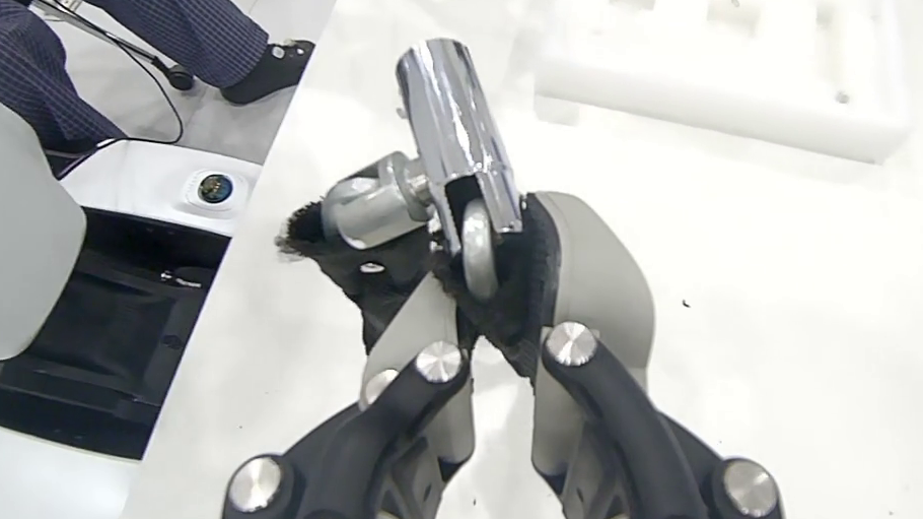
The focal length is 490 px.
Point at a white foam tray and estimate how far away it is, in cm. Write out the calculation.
Position in the image: (698, 24)
Edges: (551, 8), (902, 58)
Size in pixels = sqrt((902 - 551)**2 + (58 - 8)**2) = 355 px
Physical size ~ 30.2 cm
Distance from the camera = focal length * physical size / size in pixels = 490 * 30.2 / 355 = 41.7 cm
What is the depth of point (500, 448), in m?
0.320
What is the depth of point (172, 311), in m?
0.715
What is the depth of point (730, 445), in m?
0.314
